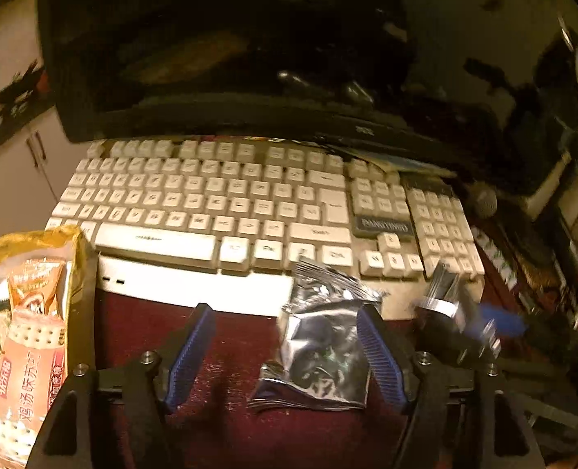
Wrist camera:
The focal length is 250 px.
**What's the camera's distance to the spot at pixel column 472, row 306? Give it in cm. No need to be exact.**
13 cm

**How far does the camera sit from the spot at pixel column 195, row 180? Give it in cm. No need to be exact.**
20 cm

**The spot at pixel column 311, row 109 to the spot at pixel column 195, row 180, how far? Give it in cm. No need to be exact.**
13 cm

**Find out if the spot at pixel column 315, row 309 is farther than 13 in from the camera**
no

